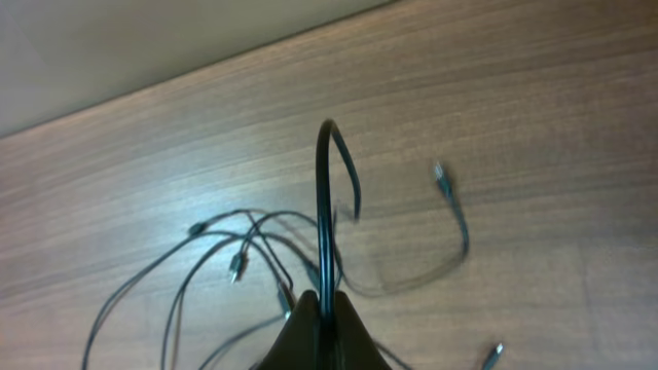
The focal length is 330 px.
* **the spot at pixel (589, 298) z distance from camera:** 29.1 cm
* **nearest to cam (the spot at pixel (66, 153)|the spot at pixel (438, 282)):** the spot at pixel (438, 282)
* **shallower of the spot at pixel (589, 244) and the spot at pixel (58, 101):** the spot at pixel (589, 244)
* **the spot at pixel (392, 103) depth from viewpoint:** 36.2 cm
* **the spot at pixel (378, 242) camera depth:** 34.9 cm
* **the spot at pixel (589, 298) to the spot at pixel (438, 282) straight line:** 12.7 cm
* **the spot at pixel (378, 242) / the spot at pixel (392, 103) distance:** 15.0 cm
